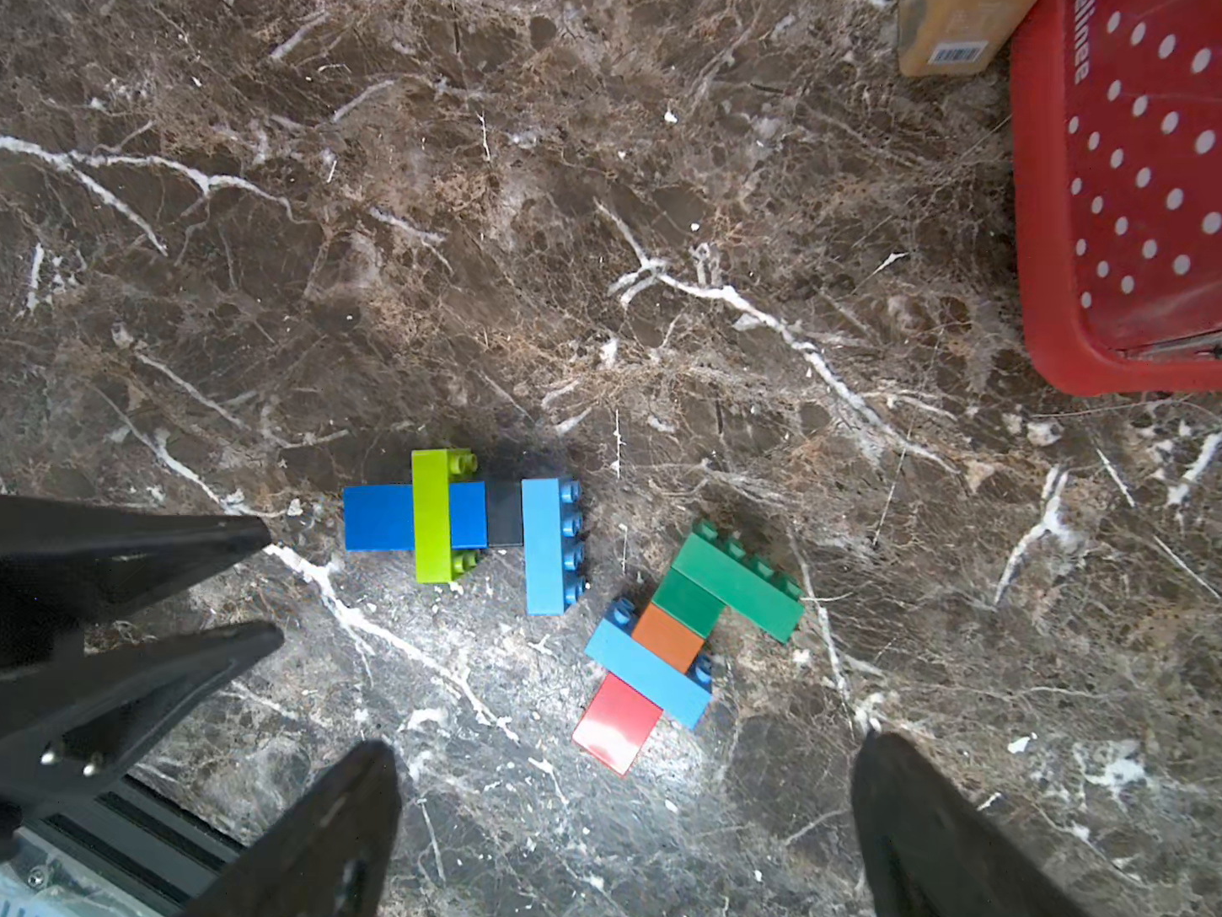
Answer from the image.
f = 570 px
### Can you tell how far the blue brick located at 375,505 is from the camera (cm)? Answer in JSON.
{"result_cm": 29.6}

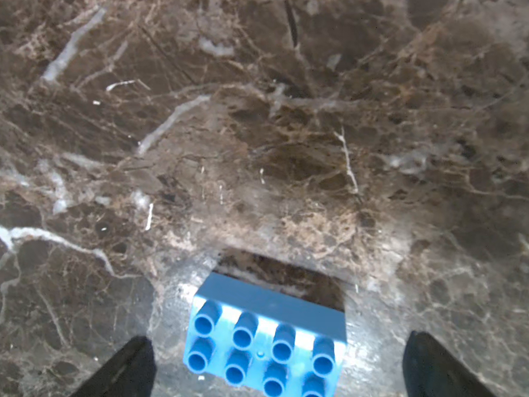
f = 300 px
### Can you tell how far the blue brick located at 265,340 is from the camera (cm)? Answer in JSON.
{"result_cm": 12.1}

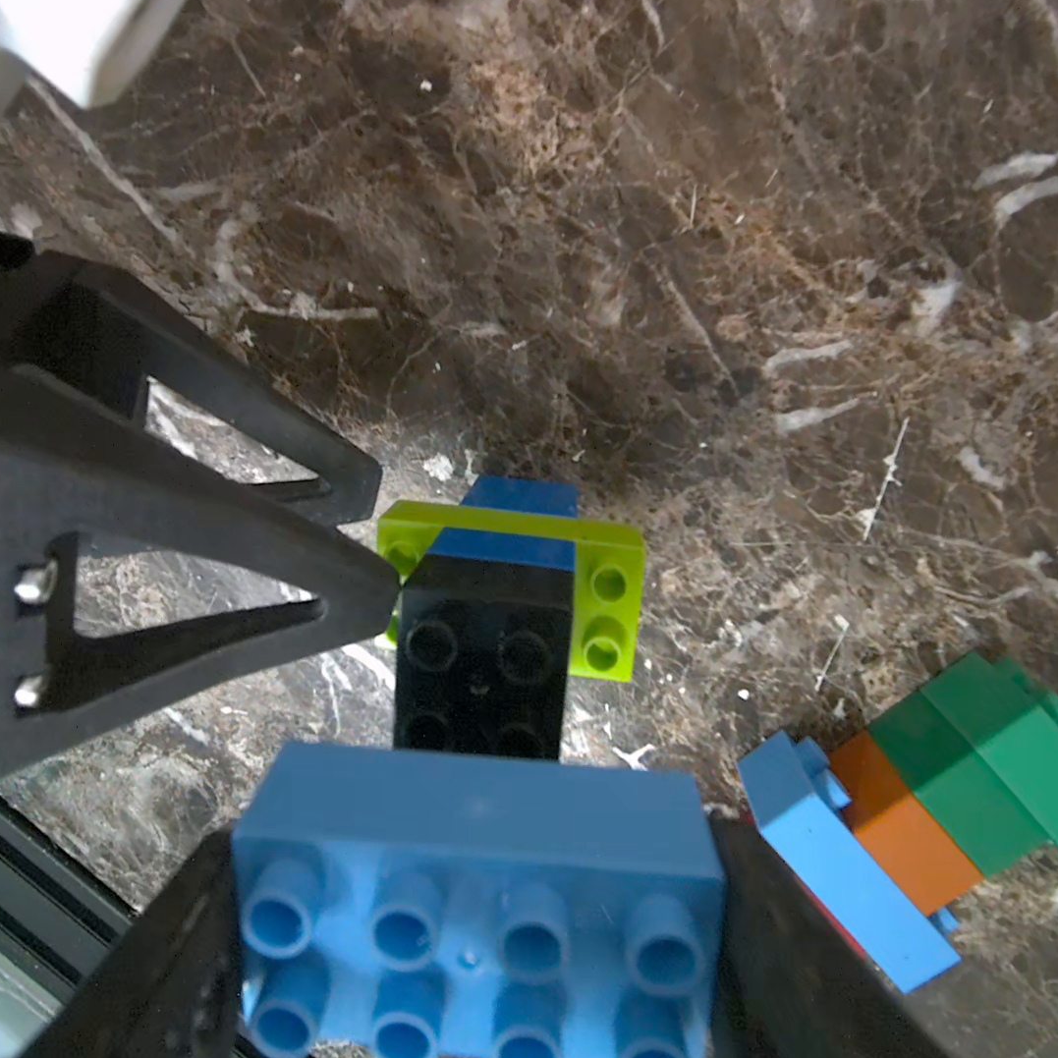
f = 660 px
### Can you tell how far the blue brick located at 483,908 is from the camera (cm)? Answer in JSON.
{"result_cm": 8.4}

